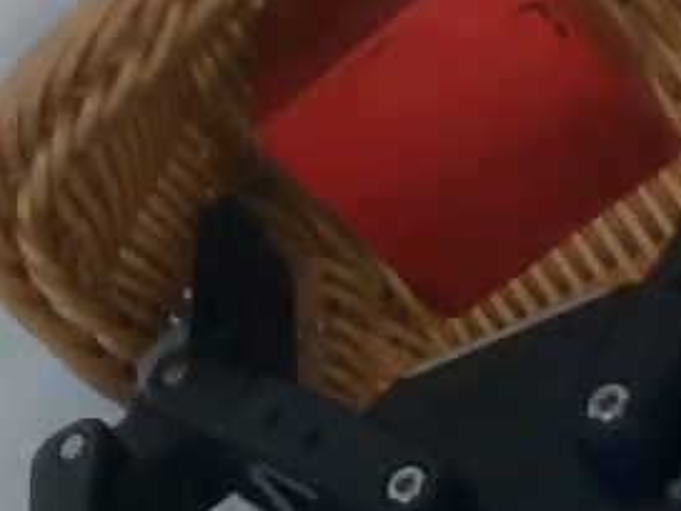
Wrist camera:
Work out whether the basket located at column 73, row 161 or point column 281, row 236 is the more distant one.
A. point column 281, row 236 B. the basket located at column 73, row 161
A
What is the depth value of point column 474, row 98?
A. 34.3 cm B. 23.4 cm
B
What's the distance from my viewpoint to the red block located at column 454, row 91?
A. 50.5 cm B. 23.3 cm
B
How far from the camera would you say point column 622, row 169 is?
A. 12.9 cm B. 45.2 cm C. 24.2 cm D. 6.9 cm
C
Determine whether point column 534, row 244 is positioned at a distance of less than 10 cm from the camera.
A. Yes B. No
B
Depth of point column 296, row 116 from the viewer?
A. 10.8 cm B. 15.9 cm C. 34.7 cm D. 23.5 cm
D
